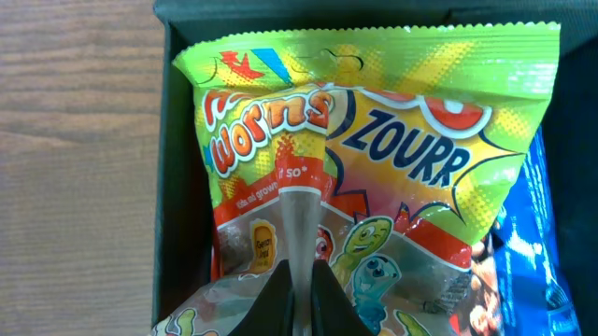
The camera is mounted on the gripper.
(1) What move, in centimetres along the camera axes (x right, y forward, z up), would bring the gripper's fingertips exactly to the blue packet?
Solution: (10.7, 4.0, -2.9)
